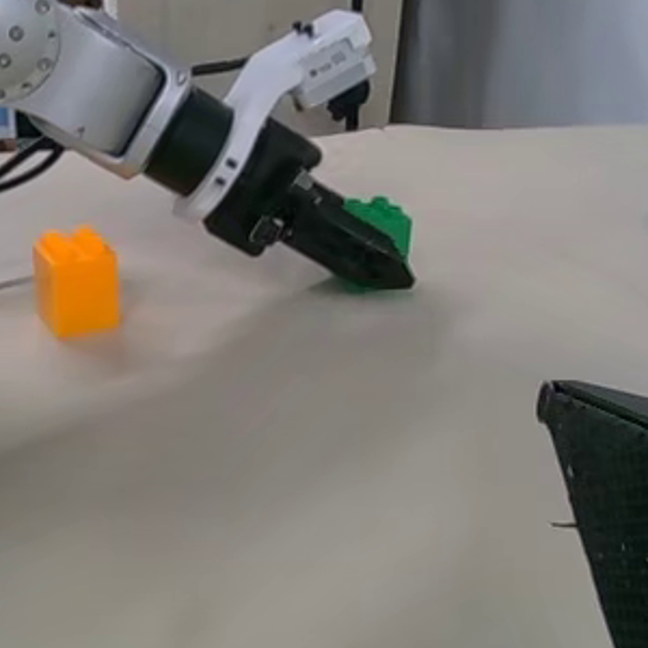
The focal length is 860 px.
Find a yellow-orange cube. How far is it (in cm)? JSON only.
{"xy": [76, 264], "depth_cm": 36.8}
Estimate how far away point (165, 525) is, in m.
0.270
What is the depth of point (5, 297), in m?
0.419
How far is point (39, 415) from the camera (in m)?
0.326
